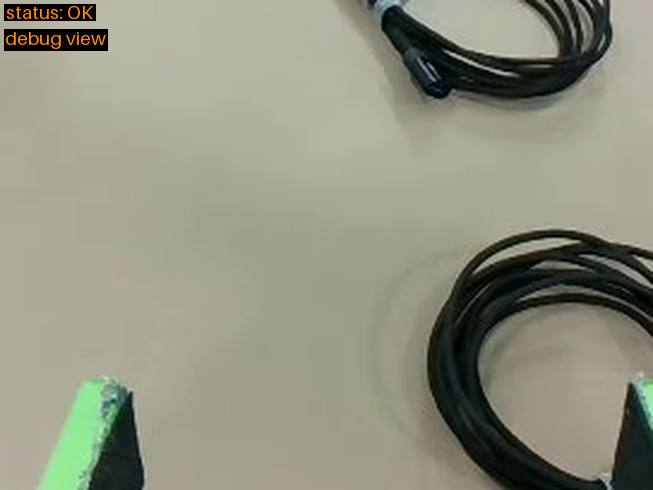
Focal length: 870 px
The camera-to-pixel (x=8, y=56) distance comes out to 0.480m.
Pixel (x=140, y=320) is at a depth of 0.388m.
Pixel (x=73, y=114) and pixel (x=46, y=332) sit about 0.136m from each other.
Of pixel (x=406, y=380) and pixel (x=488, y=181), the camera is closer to pixel (x=406, y=380).
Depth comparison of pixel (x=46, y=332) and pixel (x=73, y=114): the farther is pixel (x=73, y=114).
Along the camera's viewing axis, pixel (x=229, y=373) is 0.377m out.
